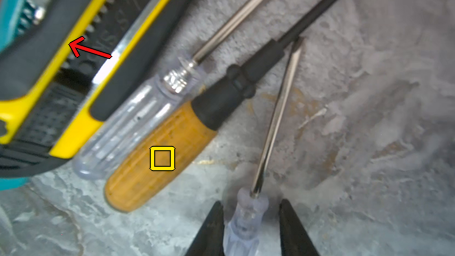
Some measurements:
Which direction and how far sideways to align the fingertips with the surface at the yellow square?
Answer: 3.5 cm to the left
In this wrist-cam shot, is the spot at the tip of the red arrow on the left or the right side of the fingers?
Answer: left
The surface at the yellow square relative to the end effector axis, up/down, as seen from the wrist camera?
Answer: 3.5 cm up
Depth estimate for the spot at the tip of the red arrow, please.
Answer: 6.5 cm
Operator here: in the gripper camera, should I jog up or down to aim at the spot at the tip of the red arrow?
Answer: up
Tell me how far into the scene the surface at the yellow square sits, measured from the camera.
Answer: 7.6 cm
